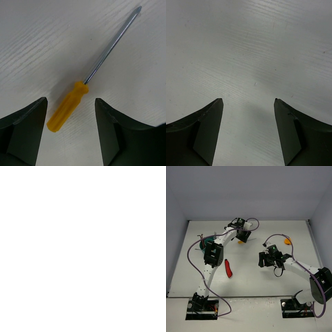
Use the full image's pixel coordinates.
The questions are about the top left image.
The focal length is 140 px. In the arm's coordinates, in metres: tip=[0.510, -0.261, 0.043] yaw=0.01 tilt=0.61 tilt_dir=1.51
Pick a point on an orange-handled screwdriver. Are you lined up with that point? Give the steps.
Orange-handled screwdriver: pixel (66, 110)
Where the gripper would land if it went straight down: (70, 100)
Error right in the image: about -0.004 m
Error up in the image: about -0.012 m
Image right, in the arm's axes = (cos(yaw), sin(yaw)) = (cos(0.01), sin(0.01)) = (1.000, 0.010)
Image up, in the arm's axes = (-sin(yaw), cos(yaw)) = (-0.010, 1.000)
Move = error right * image right + error up * image up = -0.004 * (1.000, 0.010) + (-0.012) * (-0.010, 1.000) = (-0.004, -0.012) m
New position = tip + move = (0.510, -0.261) + (-0.004, -0.012) = (0.506, -0.273) m
Length of the move = sqrt((-0.004)^2 + (-0.012)^2) = 0.013 m
Lined up (within 0.02 m)? 0.013 < 0.02, so yes
